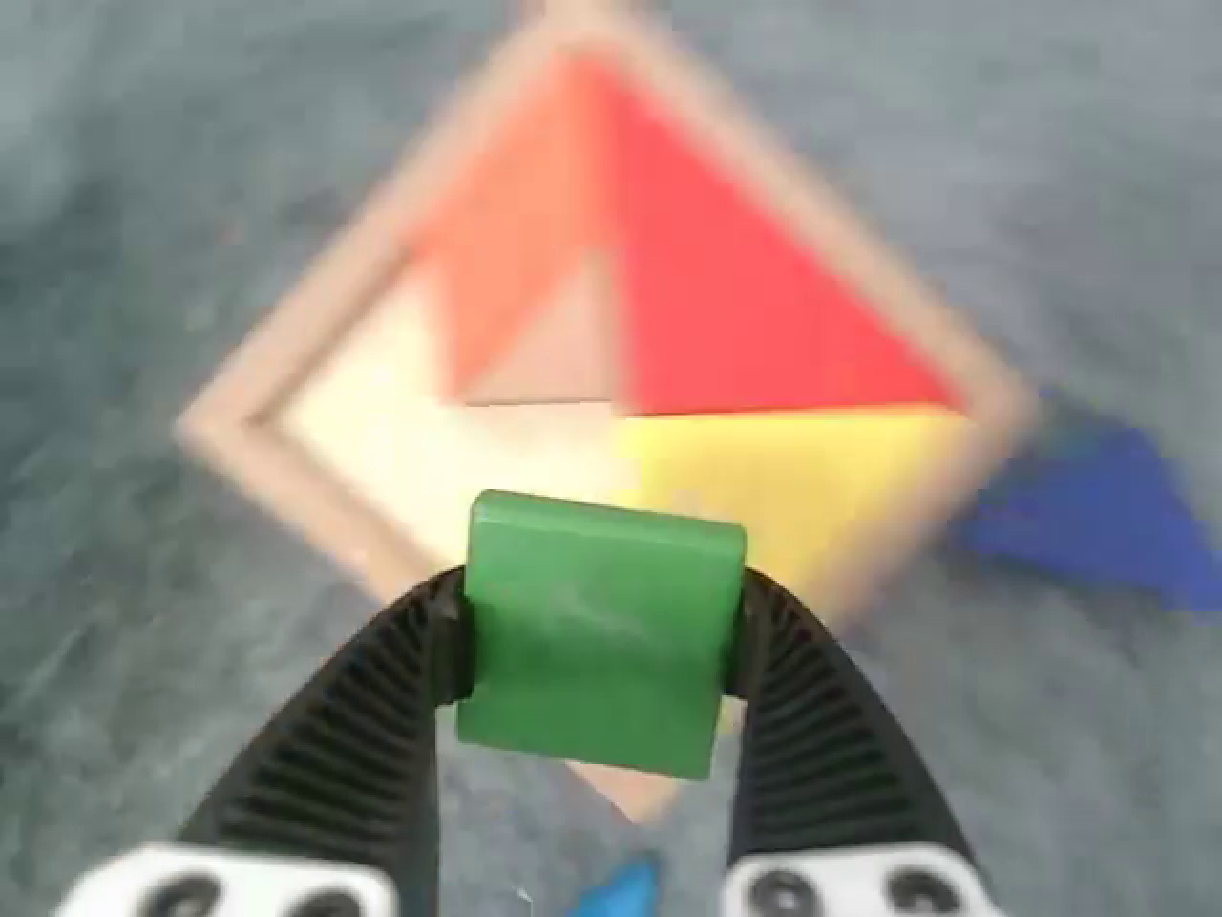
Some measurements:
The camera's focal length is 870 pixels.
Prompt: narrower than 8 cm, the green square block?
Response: yes

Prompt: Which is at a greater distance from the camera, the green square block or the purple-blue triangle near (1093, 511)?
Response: the purple-blue triangle

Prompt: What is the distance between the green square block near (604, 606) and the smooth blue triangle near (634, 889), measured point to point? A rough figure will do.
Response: 10 cm

